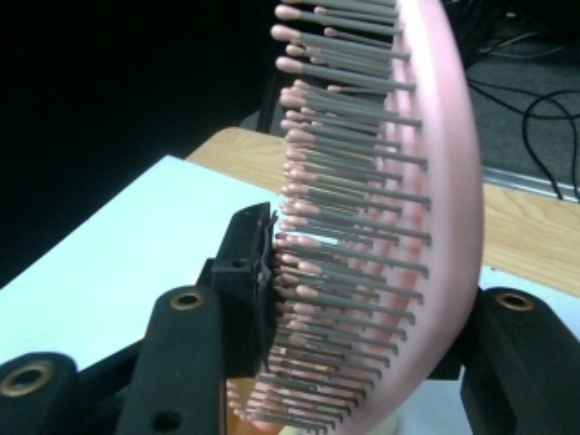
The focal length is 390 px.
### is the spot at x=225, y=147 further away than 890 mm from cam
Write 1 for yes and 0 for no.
0

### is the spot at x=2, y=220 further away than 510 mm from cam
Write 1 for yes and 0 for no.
1

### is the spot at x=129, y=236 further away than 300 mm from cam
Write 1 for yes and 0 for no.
1

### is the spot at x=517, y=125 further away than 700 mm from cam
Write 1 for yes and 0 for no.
1

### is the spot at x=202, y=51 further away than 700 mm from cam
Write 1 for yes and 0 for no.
1

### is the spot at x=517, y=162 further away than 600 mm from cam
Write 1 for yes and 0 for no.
1

